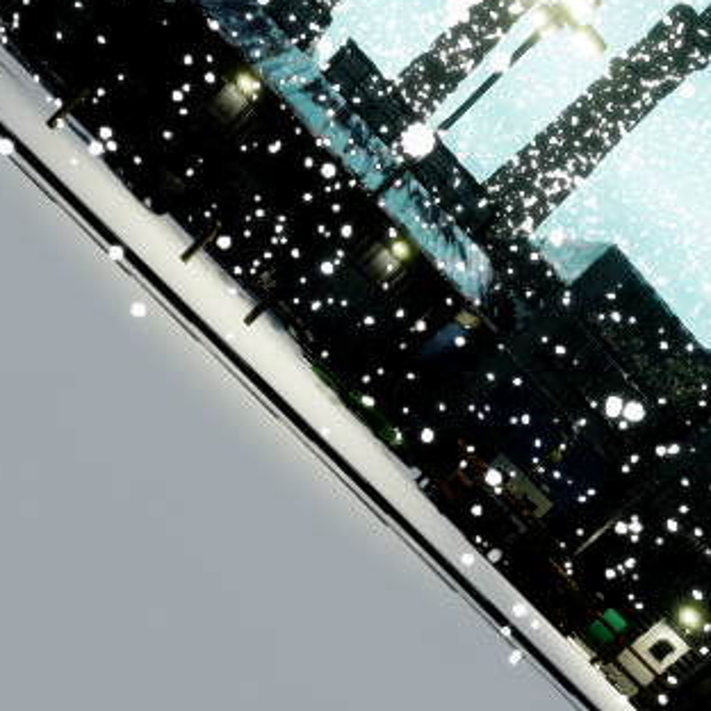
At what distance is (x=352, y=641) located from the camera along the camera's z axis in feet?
21.9

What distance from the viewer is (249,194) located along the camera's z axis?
103 ft

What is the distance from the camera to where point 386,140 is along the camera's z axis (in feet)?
114

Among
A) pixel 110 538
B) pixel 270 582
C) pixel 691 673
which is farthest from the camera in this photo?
pixel 691 673

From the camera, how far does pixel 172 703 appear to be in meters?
3.63

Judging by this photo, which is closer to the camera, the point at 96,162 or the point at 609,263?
the point at 96,162

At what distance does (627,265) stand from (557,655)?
14.8 meters

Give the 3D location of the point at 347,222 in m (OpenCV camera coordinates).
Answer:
(-0.26, -3.03, 16.77)

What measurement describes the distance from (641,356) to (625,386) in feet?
3.89

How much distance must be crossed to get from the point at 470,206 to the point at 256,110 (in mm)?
11429

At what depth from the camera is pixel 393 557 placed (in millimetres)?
11253

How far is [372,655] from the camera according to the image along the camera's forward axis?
22.5ft

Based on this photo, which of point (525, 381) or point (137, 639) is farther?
point (525, 381)

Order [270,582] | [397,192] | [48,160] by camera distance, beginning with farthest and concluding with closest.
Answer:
1. [397,192]
2. [48,160]
3. [270,582]

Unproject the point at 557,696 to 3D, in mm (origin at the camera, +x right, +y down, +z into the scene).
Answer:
(3614, 6240, 13697)

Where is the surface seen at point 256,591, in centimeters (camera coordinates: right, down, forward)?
(-81, 188, 571)

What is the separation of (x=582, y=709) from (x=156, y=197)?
630 inches

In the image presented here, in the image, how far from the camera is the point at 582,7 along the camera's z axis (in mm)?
15861

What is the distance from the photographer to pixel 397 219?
85.8ft

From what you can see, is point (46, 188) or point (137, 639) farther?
point (46, 188)

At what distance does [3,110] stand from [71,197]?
2.34m

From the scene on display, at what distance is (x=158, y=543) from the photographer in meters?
4.91

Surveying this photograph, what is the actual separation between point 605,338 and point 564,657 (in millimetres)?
13218
